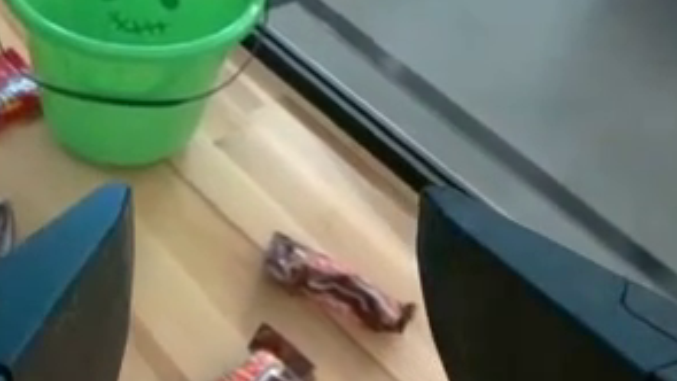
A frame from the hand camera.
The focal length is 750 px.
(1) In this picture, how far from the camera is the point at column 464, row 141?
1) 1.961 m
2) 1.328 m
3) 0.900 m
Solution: 1
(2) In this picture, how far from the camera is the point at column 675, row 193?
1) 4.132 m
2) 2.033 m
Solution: 2
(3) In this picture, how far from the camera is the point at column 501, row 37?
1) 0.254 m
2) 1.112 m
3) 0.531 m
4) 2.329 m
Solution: 4
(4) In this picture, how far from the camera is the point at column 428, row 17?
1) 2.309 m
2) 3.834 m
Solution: 1
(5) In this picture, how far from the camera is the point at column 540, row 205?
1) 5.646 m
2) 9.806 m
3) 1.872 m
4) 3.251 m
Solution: 3
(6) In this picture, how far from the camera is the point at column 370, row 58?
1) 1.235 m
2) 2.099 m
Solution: 2
